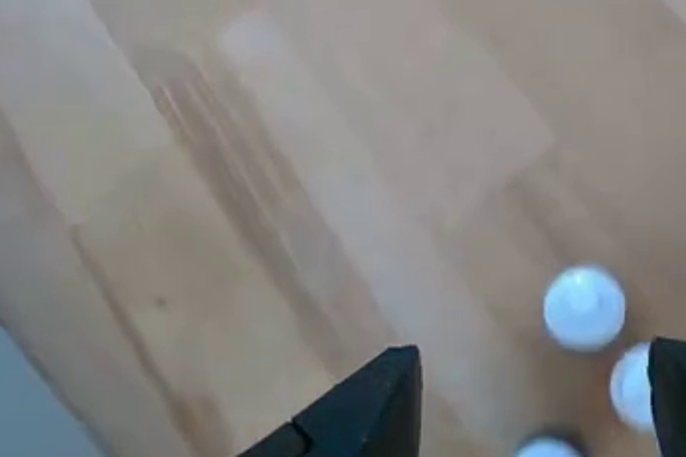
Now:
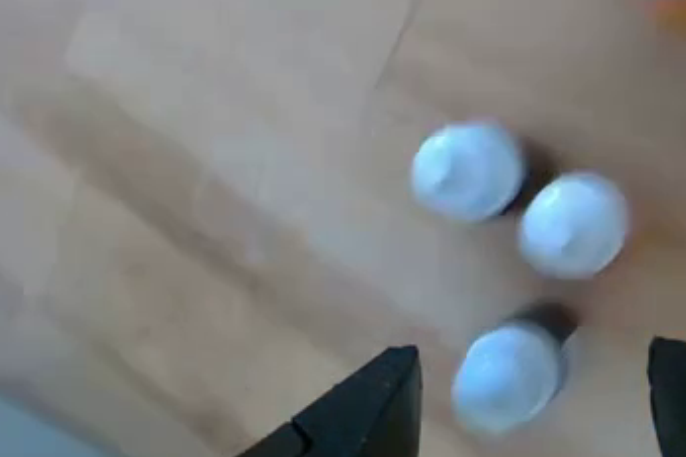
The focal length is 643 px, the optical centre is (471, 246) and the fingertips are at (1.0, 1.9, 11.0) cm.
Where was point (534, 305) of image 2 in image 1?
[563, 427]
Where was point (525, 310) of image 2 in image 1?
[555, 428]
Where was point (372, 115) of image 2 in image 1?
[484, 214]
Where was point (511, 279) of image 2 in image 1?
[548, 398]
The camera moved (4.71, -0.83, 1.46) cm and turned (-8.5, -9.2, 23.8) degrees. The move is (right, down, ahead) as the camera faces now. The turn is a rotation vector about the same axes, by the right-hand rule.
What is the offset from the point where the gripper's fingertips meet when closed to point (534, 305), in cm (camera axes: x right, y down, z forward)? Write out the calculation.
Match in image 1: (563, 427)
Lens distortion: small
Without the rotation = (563, 427) rotated by (8.5, 9.2, -23.8) degrees = (713, 261)
Disparity in x = 713 - 534 = 179 px
Pixels from centre = 713 - 471 = 242 px
Depth = (focal length · move right - pixels from centre · move ahead) / disparity = (643 · 4.71 - 242 · 1.46) / 179 = (3028.53 - 353.32) / 179 = 2675.21 / 179 = 14.9 cm
Right of the camera = (x - centre x) · depth / focal length = (534 - 471) · 14.9 / 643 = 1.5 cm
Down from the camera = (y - centre y) · depth / focal length = (305 - 246) · 14.9 / 643 = 1.4 cm
Offset = (right, down, depth) - fingertips = (1.5, 1.4, 14.9) - (1.0, 1.9, 11.0) = (0.5, -0.5, 3.9) cm
If I closed now, would that point be between the fingertips? no
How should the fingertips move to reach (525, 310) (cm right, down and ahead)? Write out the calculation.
Match in image 1: (555, 428)
Lens distortion: small
Without the rotation = (555, 428) rotated by (8.5, 9.2, -23.8) degrees = (706, 265)
Disparity in x = 706 - 525 = 181 px
Pixels from centre = 706 - 471 = 235 px
Depth = (focal length · move right - pixels from centre · move ahead) / disparity = (643 · 4.71 - 235 · 1.46) / 181 = (3028.53 - 343.1) / 181 = 2685.43 / 181 = 14.8 cm
Right of the camera = (x - centre x) · depth / focal length = (525 - 471) · 14.8 / 643 = 1.2 cm
Down from the camera = (y - centre y) · depth / focal length = (310 - 246) · 14.8 / 643 = 1.5 cm
Offset = (right, down, depth) - fingertips = (1.2, 1.5, 14.8) - (1.0, 1.9, 11.0) = (0.2, -0.4, 3.8) cm
If I closed now, would that point be between the fingertips? no
